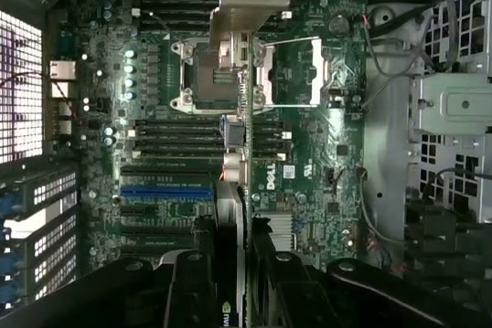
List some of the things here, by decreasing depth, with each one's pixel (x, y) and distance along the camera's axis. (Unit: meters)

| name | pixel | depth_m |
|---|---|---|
| black cable | [401, 19] | 0.366 |
| black cable | [418, 50] | 0.358 |

